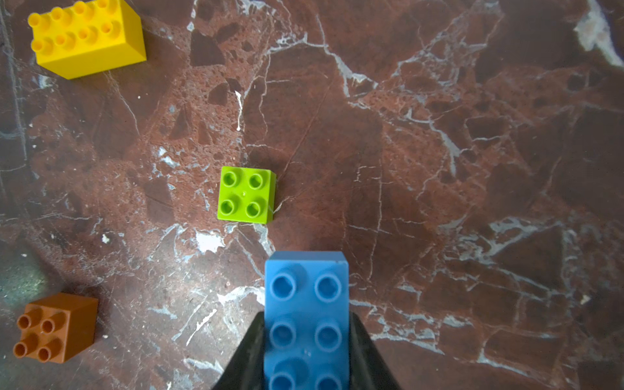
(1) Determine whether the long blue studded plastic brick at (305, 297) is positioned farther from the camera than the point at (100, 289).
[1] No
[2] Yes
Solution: [1]
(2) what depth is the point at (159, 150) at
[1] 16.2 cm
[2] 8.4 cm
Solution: [1]
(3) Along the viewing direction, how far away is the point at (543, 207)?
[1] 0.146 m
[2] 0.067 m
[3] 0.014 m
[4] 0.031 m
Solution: [1]
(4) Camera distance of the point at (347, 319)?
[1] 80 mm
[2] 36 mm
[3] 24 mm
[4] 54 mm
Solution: [1]
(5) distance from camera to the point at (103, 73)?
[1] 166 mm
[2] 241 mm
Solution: [1]
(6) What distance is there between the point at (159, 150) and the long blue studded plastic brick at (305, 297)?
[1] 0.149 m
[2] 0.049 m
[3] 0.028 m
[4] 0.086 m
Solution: [1]
